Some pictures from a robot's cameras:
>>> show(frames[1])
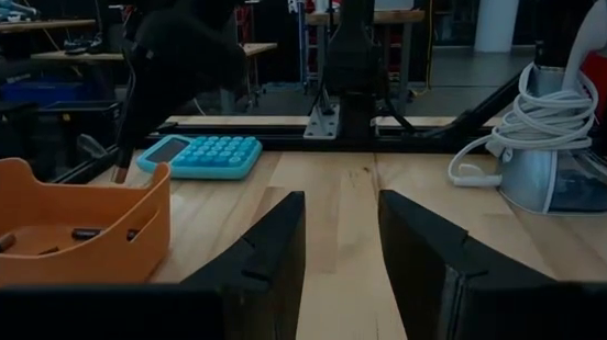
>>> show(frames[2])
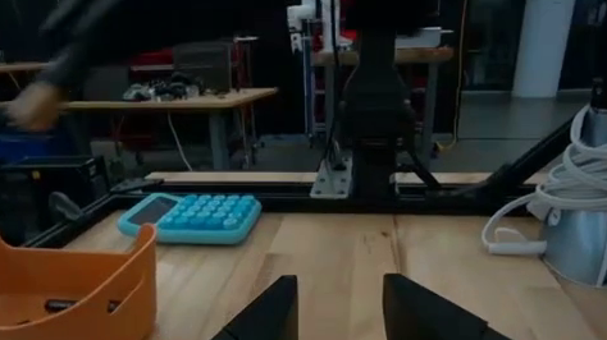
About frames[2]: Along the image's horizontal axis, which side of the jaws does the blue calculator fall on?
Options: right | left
left
